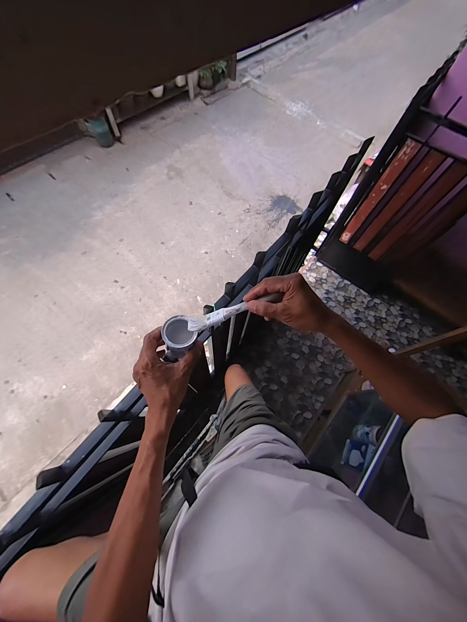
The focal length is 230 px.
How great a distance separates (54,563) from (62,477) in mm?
159

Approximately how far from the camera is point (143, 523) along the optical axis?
27.5 centimetres

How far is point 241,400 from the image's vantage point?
622mm

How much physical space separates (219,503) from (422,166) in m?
2.43

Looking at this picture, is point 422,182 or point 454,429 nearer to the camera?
point 454,429

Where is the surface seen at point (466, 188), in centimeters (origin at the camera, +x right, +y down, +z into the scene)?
(165.3, -87.1, 162.6)

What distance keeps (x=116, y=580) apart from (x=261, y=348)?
88.82 inches

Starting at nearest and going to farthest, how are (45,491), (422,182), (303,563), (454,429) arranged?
(303,563) < (454,429) < (45,491) < (422,182)

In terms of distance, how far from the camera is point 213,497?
0.34 metres

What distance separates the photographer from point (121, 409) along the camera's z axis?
0.66 metres

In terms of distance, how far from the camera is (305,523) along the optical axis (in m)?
0.25

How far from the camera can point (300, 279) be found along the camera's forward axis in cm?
31.0

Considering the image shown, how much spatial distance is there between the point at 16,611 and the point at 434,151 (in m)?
2.71

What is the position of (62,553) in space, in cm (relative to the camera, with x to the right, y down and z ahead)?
(-35.7, 50.5, 47.8)

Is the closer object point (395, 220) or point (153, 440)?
point (153, 440)

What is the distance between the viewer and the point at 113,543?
265 mm

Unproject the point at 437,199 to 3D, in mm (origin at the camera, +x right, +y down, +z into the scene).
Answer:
(1605, -883, 1810)

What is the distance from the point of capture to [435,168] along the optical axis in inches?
66.05

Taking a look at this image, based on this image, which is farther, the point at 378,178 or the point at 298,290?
the point at 378,178

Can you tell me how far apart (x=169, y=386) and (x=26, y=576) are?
512 millimetres

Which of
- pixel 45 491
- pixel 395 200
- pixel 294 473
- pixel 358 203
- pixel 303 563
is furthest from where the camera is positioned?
pixel 358 203

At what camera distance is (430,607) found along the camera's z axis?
15.7cm

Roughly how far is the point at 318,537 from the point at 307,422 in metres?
2.25
